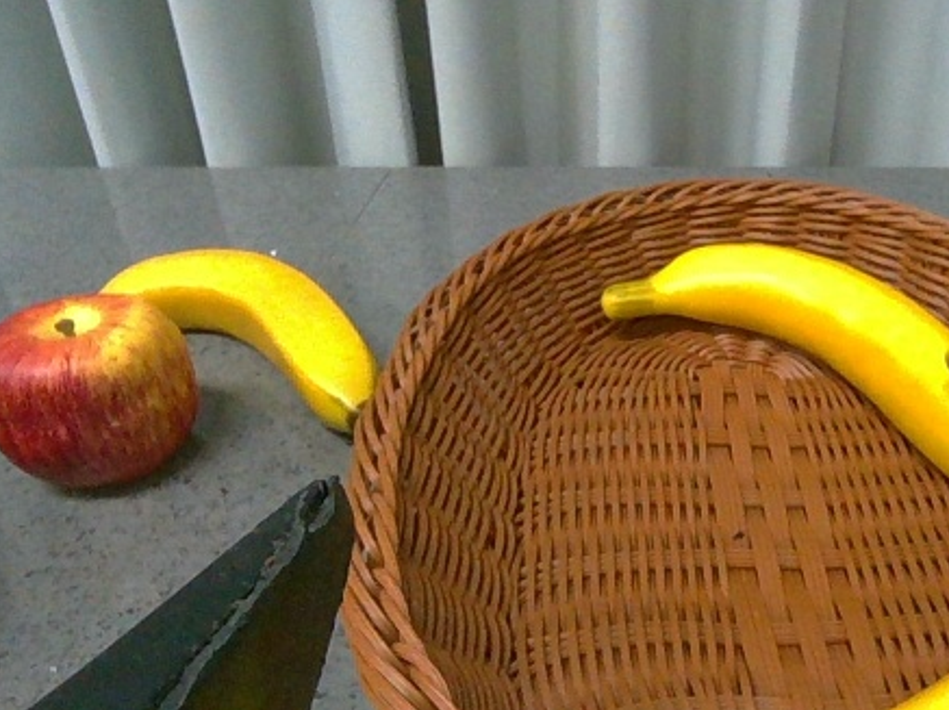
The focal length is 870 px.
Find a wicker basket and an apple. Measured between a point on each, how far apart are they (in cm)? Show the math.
Wicker basket: pixel (654, 561), depth ≈ 28.2 cm
Apple: pixel (85, 383), depth ≈ 30.6 cm
Offset across the image ≈ 20.9 cm
Depth offset = 30.6 − 28.2 = 2.4 cm
Total distance = √(offset across the image² + depth offset²) = √(20.9² + 2.4²) = 21.0 cm
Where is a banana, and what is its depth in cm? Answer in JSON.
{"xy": [248, 296], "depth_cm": 39.4}
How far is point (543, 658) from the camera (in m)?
0.248
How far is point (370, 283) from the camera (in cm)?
47.8
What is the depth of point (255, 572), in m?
0.080
